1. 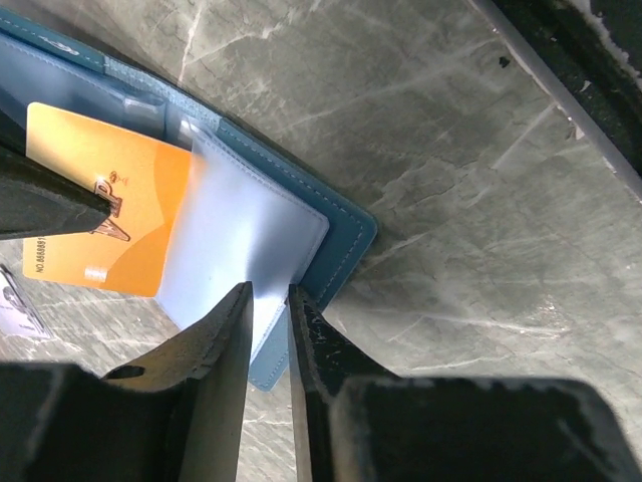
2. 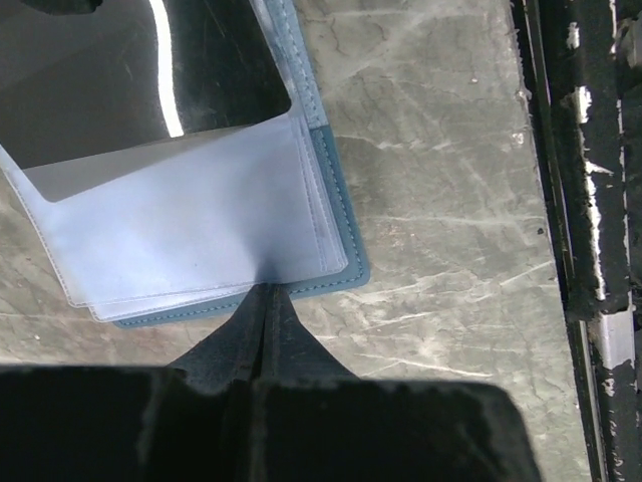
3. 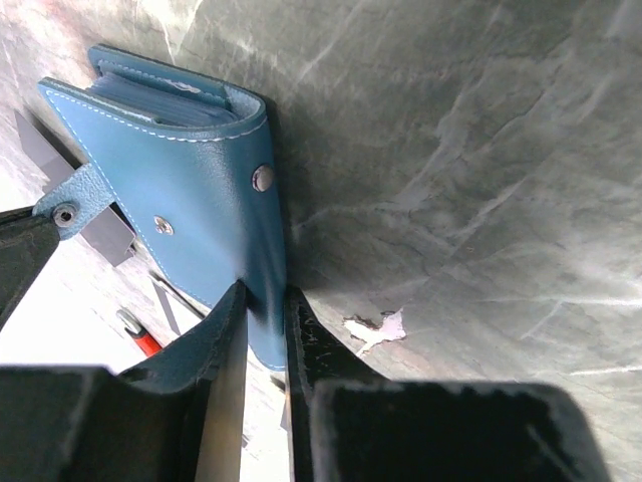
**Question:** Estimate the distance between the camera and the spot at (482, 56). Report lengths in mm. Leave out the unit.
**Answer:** 66

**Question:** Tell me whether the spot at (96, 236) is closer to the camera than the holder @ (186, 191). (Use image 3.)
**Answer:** No

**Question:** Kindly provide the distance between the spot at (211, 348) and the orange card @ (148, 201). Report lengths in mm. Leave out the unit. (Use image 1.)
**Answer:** 84

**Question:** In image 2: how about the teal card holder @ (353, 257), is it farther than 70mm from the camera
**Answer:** Yes

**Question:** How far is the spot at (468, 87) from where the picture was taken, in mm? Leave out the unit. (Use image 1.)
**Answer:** 98

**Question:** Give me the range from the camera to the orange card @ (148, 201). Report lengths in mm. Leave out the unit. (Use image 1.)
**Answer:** 151

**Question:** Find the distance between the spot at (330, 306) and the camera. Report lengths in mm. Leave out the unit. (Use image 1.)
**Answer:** 150

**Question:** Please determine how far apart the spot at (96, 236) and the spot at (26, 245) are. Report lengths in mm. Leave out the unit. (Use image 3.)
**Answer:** 140

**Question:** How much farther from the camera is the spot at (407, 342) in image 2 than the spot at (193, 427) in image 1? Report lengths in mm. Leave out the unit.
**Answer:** 112

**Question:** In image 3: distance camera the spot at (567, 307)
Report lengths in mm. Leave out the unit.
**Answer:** 88

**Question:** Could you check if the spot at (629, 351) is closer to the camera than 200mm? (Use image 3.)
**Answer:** Yes

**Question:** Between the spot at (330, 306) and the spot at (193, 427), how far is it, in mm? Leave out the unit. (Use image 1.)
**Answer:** 93

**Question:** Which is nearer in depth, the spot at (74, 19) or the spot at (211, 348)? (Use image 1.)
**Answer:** spot at (211, 348)

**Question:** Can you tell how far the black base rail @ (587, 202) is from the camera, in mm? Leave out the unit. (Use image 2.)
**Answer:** 136

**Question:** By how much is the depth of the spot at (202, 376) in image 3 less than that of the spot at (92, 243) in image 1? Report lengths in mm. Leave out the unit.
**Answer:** 89

